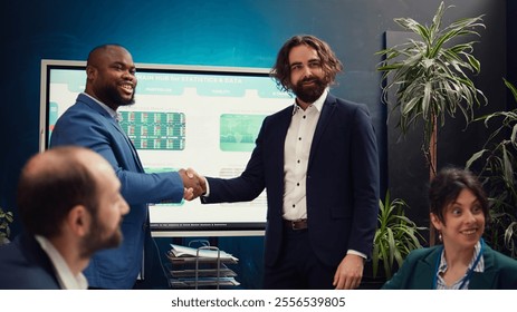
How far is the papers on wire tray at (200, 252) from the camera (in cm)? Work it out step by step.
Edge pixels: (170, 251), (237, 258)
Actual span ≈ 29.5 cm
Apparent span = √((237 − 170)² + (258 − 251)²) = 67 px
Focal length ≈ 590 px
Depth = focal length × actual span ÷ apparent span = 590 × 29.5 ÷ 67 = 259.8 cm
